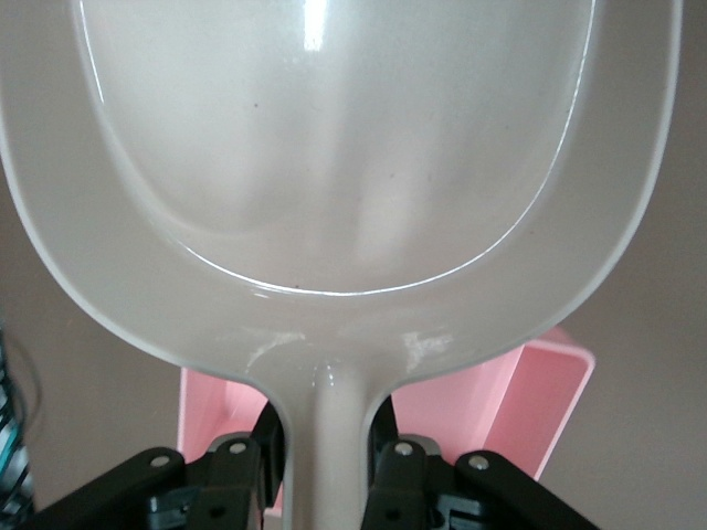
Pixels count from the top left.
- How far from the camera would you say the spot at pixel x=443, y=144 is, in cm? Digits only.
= 18.7
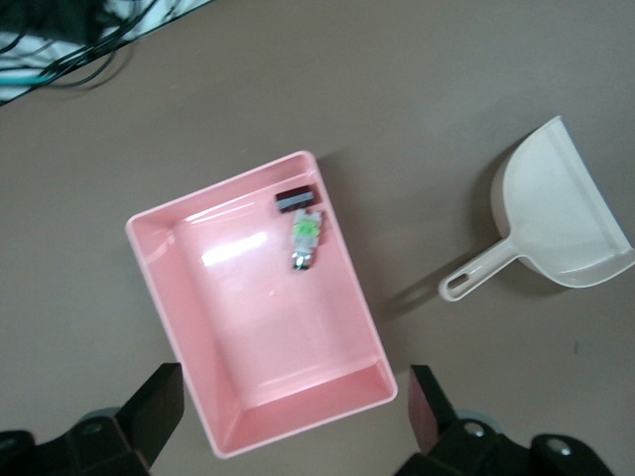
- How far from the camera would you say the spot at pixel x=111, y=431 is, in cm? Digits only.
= 10.3
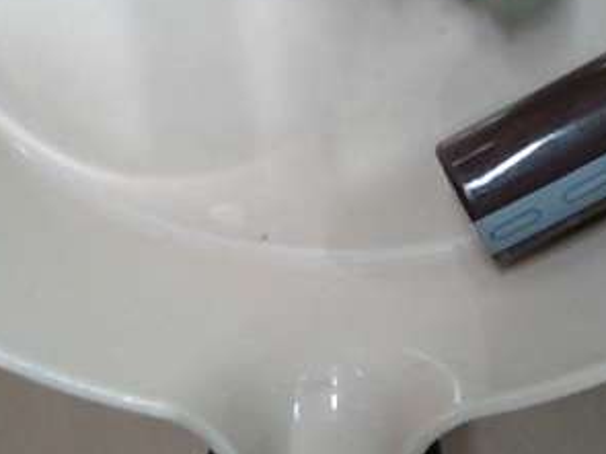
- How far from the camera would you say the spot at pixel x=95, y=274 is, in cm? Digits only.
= 17.9
